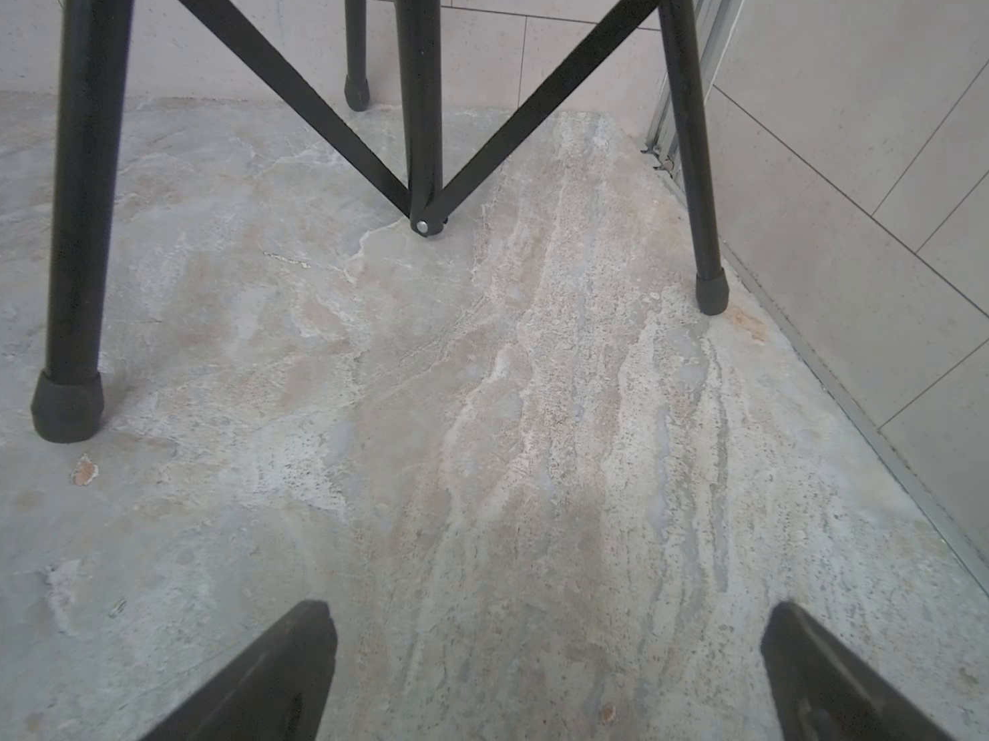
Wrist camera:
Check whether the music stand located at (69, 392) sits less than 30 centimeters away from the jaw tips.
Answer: yes
